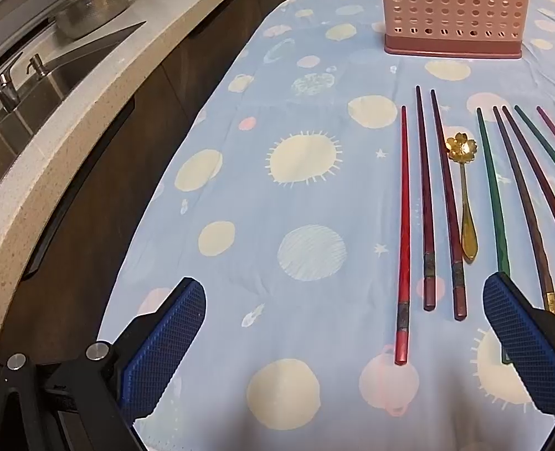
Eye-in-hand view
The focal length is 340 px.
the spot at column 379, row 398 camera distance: 0.175 meters
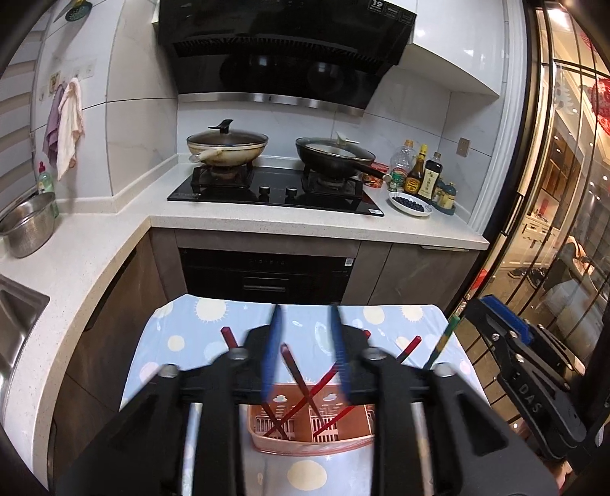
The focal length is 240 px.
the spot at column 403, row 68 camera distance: 0.877 meters
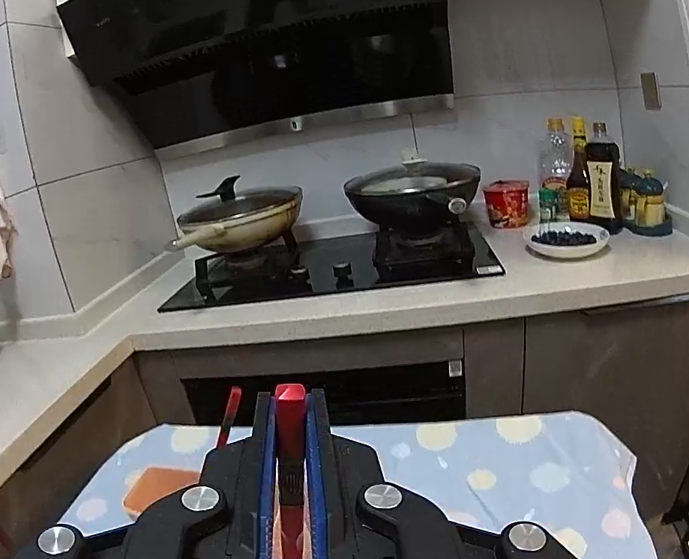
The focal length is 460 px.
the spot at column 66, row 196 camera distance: 0.928 meters
